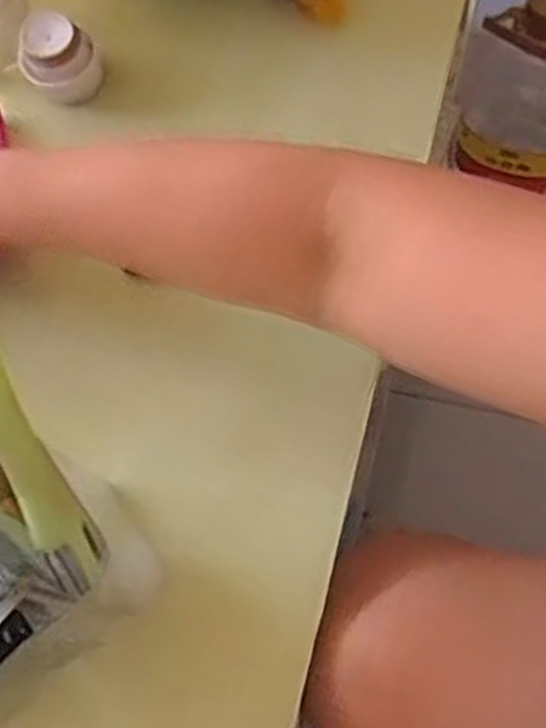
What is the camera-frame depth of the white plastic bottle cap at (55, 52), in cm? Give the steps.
Edge pixels: (60, 13), (60, 105)
True size across the view ≈ 6.2 cm
Size in the image = 105 - 13 = 92 px
Focal length ≈ 830 px
Distance from the camera = focal length * true size / size in the image = 830 * 6.2 / 92 = 55.9 cm
